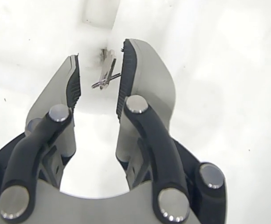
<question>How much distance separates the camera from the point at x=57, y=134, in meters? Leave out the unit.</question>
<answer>0.079</answer>
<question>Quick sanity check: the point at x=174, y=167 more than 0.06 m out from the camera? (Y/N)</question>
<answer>Y</answer>
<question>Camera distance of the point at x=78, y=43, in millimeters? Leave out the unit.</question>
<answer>135</answer>
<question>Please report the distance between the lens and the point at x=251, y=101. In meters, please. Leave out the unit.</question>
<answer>0.196</answer>
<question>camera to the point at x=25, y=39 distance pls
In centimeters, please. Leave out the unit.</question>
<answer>13.2</answer>
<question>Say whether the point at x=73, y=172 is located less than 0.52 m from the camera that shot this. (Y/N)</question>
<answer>Y</answer>
